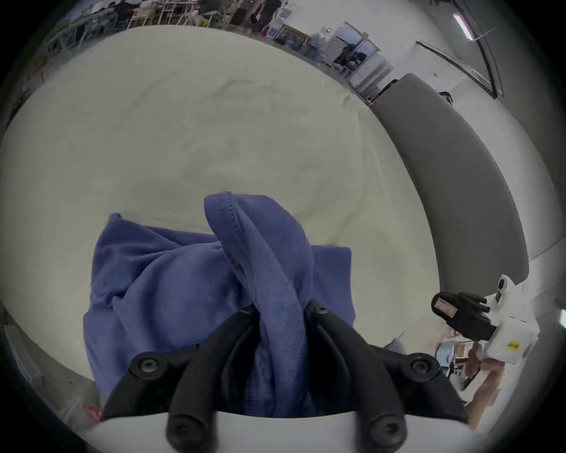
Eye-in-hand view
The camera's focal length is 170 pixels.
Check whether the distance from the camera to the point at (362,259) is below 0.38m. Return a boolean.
true

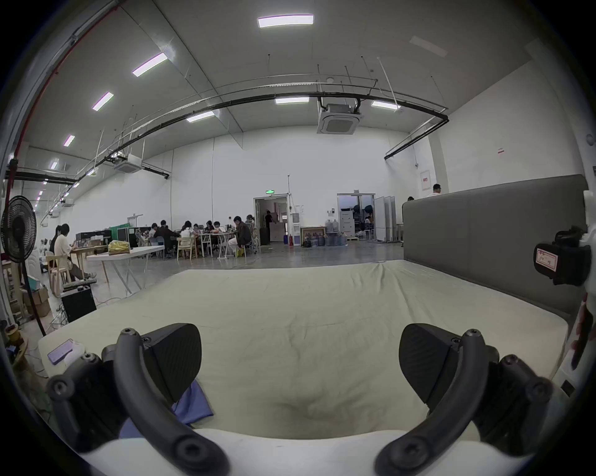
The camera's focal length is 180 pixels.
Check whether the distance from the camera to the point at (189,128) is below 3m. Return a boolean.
false

